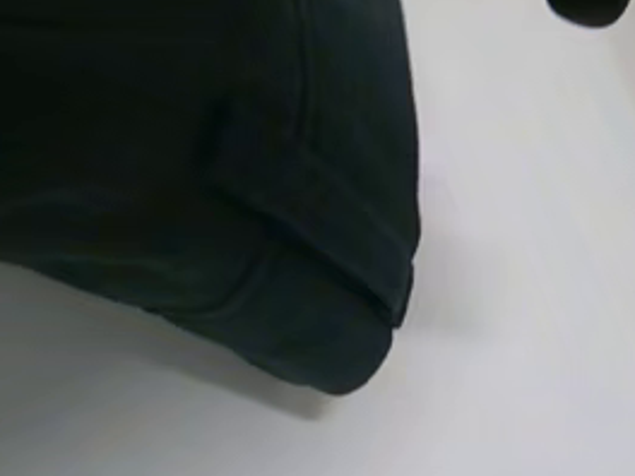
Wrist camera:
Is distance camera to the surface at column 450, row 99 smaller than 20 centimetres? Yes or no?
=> No
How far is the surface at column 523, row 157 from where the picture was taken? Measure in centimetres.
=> I'd estimate 41.1 centimetres.
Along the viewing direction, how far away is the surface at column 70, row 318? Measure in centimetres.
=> Somewhere near 27.2 centimetres.
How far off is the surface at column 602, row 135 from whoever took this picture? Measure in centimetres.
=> Approximately 46.5 centimetres.
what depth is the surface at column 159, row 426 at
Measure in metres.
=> Close to 0.272 metres.
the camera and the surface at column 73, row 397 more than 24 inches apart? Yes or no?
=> No
